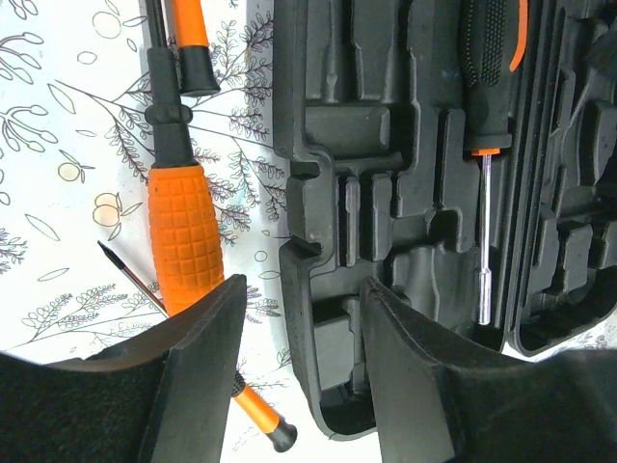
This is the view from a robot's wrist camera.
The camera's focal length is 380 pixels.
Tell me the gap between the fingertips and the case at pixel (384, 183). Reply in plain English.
The separation between the fingertips and the case at pixel (384, 183) measures 63 millimeters.
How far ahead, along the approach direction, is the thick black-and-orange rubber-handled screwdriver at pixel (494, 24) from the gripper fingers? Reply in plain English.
The forward distance from the fingertips along the tool axis to the thick black-and-orange rubber-handled screwdriver at pixel (494, 24) is 106 millimeters.
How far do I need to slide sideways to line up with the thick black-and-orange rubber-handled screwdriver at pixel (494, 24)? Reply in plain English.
Measured sideways from the fingers, the position of the thick black-and-orange rubber-handled screwdriver at pixel (494, 24) is 90 millimeters to the right.
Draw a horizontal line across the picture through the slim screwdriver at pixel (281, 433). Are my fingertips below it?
No.
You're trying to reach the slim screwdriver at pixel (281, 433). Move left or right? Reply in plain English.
The lateral correction needed for the slim screwdriver at pixel (281, 433) is to the left.
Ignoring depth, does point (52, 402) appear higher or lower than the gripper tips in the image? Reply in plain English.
In the image, point (52, 402) appears lower than the gripper tips.
